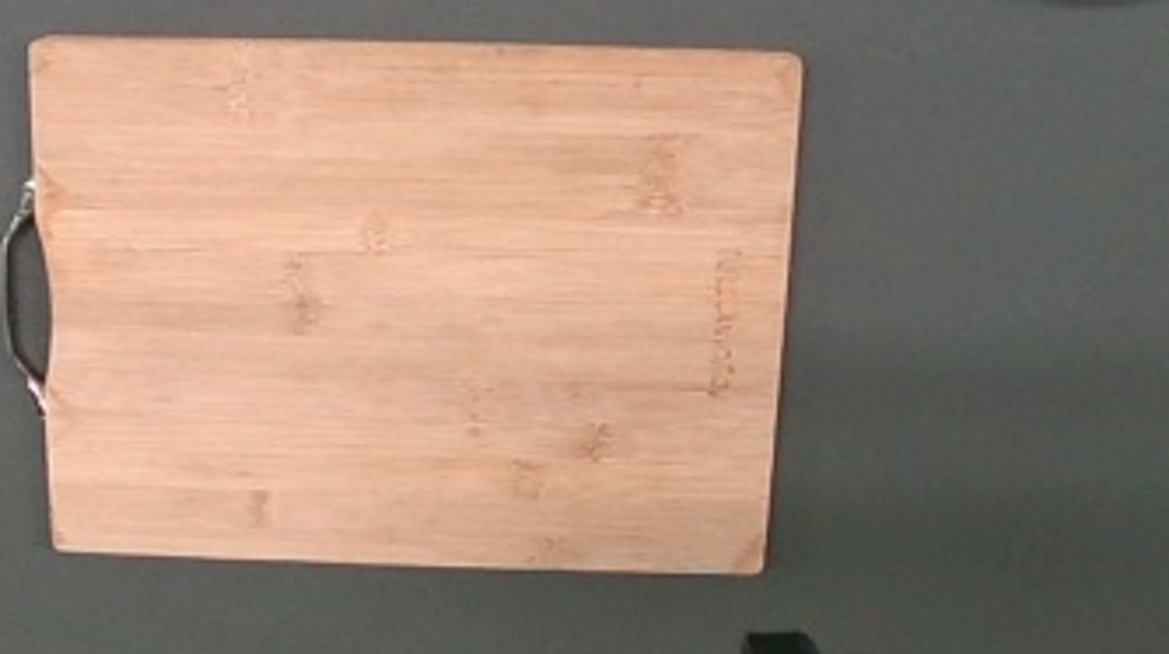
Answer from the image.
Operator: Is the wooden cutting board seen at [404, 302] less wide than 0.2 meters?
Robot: No
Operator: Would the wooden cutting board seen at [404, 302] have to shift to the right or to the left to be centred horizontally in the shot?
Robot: right
